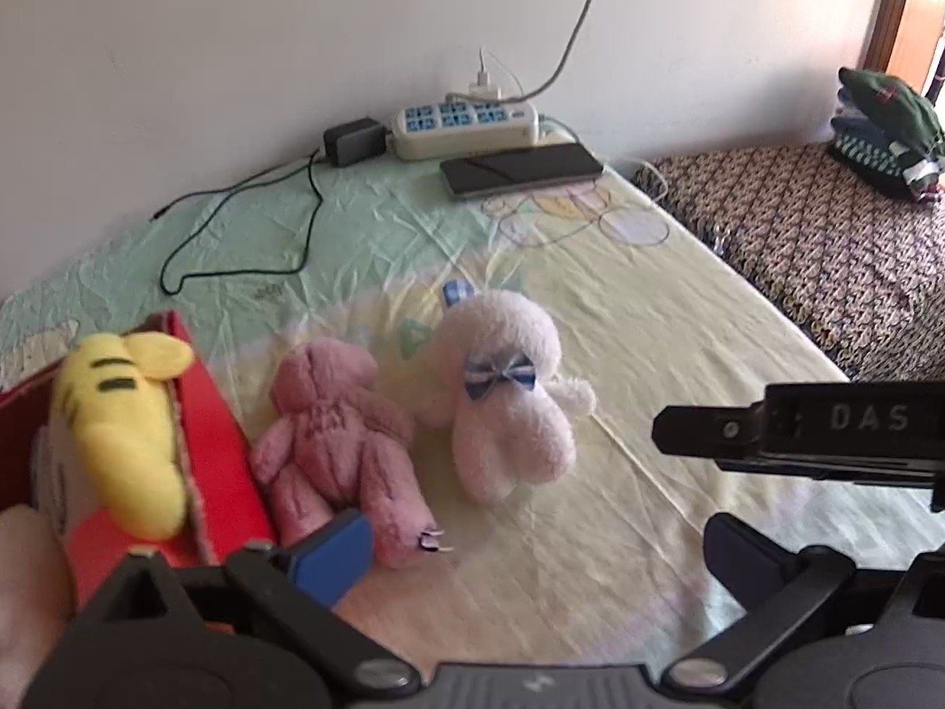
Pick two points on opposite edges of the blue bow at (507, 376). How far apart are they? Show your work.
True size ≈ 4.0 cm
Edge pixels: (464, 379), (535, 375)
Apparent size = sqrt((535 - 464)^2 + (379 - 375)^2) = 71 px
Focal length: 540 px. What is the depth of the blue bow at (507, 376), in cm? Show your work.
Distance = focal length * true size / apparent size = 540 * 4.0 / 71 = 30.4 cm
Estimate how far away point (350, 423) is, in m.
0.289
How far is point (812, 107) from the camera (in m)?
0.993
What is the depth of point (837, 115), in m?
0.909
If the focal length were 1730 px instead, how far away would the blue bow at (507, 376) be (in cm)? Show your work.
Distance = focal length * true size / apparent size = 1730 * 4.0 / 71 = 97.5 cm
